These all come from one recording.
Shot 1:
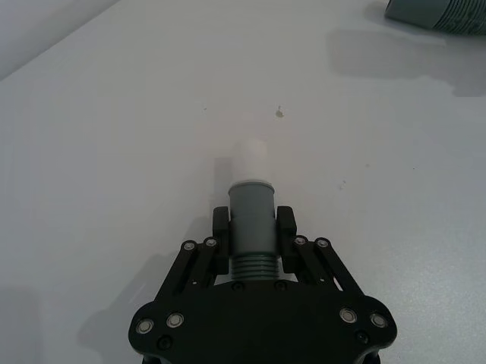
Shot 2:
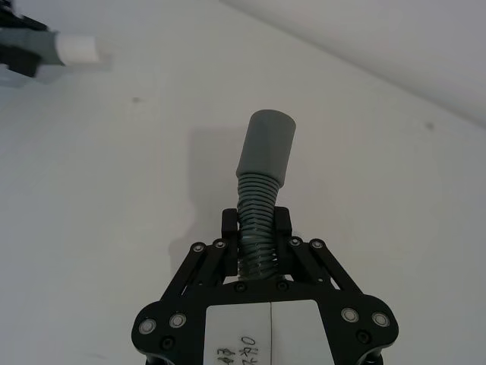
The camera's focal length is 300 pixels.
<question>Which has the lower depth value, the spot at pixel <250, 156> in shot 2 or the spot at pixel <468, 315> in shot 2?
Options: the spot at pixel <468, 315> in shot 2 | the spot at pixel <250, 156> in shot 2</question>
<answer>the spot at pixel <250, 156> in shot 2</answer>
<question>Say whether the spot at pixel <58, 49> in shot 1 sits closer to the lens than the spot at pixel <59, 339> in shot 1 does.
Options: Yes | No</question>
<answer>No</answer>
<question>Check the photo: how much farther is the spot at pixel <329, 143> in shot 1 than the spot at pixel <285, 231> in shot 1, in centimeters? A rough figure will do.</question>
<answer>4 centimetres.</answer>
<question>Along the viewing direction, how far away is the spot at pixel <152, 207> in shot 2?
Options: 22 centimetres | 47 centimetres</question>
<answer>22 centimetres</answer>
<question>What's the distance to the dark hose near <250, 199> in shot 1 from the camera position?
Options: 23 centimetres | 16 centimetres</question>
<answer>16 centimetres</answer>
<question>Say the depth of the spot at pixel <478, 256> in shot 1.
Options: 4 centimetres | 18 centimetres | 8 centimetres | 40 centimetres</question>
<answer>18 centimetres</answer>
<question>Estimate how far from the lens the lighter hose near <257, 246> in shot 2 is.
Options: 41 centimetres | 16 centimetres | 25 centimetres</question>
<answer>16 centimetres</answer>
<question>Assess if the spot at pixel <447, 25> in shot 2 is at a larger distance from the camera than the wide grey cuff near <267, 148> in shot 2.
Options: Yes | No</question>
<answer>Yes</answer>
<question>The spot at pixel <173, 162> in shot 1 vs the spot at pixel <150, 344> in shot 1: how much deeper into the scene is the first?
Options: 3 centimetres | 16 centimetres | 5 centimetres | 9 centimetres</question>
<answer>9 centimetres</answer>
